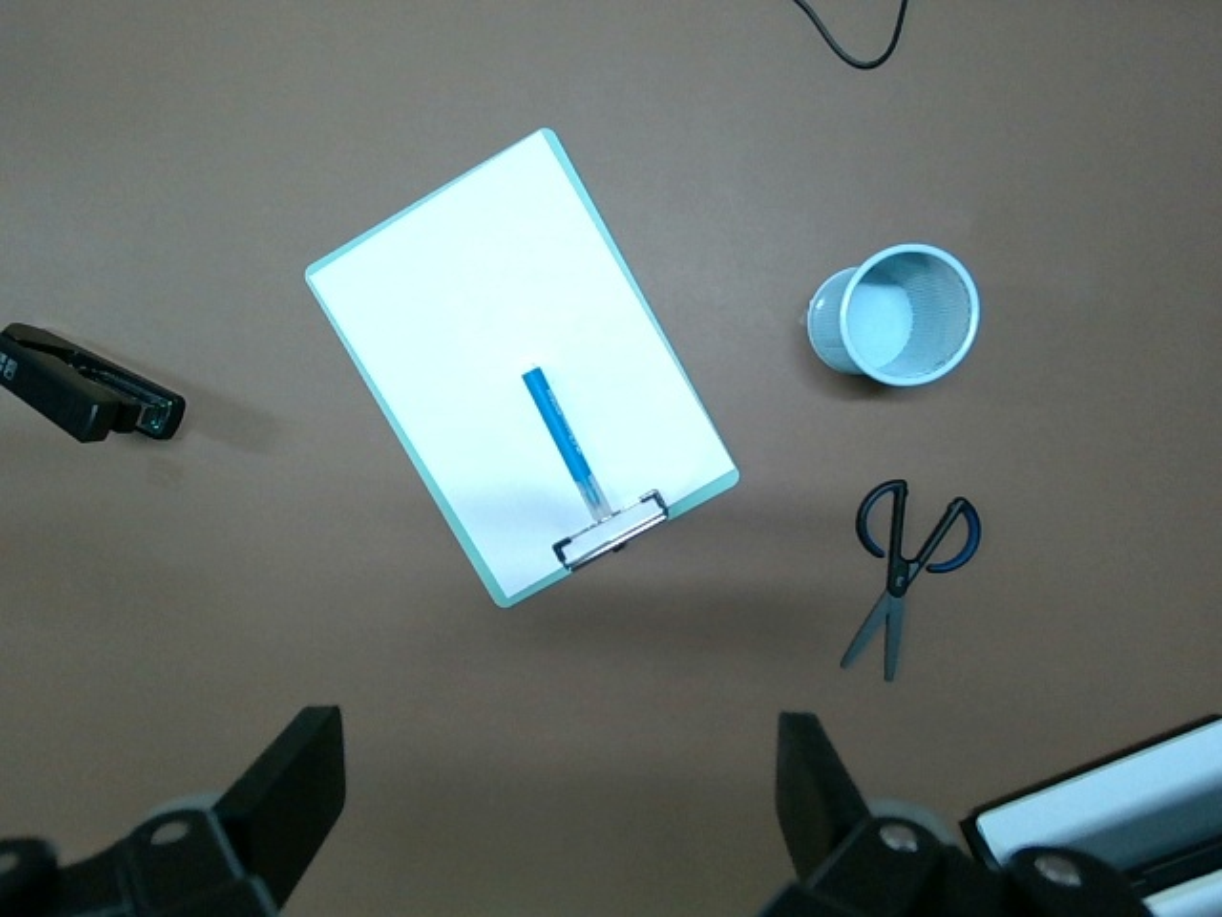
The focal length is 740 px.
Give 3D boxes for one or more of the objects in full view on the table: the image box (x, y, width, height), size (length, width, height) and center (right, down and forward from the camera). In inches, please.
light blue mesh cup: [808, 243, 172, 143]; [3.7, 3.5, 3.9]; [7.5, -3.8, 20.4] in

